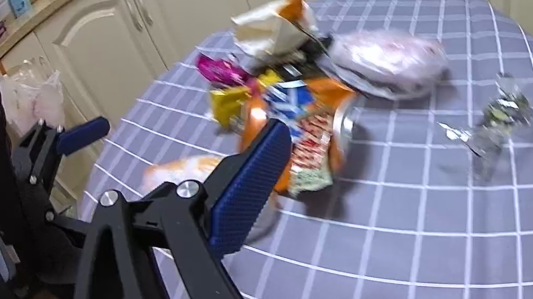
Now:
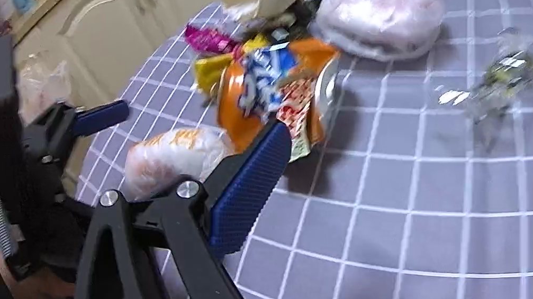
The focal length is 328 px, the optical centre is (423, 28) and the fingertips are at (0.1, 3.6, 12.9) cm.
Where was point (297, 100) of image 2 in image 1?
[317, 134]
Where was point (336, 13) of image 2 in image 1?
[348, 55]
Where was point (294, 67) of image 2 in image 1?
[311, 104]
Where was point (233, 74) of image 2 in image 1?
[252, 106]
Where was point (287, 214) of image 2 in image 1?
[307, 236]
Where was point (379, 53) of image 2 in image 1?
[387, 92]
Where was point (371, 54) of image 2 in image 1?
[380, 93]
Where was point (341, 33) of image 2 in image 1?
[352, 72]
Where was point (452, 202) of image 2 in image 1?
[457, 224]
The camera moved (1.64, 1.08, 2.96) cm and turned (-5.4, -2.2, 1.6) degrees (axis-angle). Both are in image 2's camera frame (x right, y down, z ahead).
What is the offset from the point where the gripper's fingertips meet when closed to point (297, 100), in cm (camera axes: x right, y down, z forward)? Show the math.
Match in image 1: (317, 134)
Lens distortion: large, but it mostly cancels out here
Corrected for the turn = (317, 134) rotated by (5.4, 2.2, -1.6) degrees = (336, 102)
Parallax in x = 336 - 297 = 39 px
Pixels from centre = 336 - 423 = -87 px
Depth = (focal length · move right - pixels from centre · move ahead) / parallax = (328 · 1.64 - (-87) · 2.96) / 39 = (537.92 - (-257.52)) / 39 = 795.44 / 39 = 20.4 cm
Right of the camera ≈ -8.4 cm
Down from the camera ≈ 4.8 cm
Offset = (right, down, depth) - fingertips = (-8.4, 4.8, 20.4) - (0.1, 3.6, 12.9) = (-8.5, 1.2, 7.5) cm
Is that point where the fingertips would close? no
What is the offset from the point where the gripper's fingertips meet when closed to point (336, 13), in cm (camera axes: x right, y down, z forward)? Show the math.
Match in image 1: (348, 55)
Lens distortion: small
Corrected for the turn = (348, 55) rotated by (5.4, 2.2, -1.6) degrees = (362, 26)
Parallax in x = 362 - 336 = 26 px
Pixels from centre = 362 - 423 = -61 px
Depth = (focal length · move right - pixels from centre · move ahead) / parallax = (328 · 1.64 - (-61) · 2.96) / 26 = (537.92 - (-180.56)) / 26 = 718.48 / 26 = 27.6 cm
Right of the camera ≈ -7.5 cm
Down from the camera ≈ -1.2 cm
Offset = (right, down, depth) - fingertips = (-7.5, -1.2, 27.6) - (0.1, 3.6, 12.9) = (-7.6, -4.8, 14.7) cm
Is that point where the fingertips would close? no
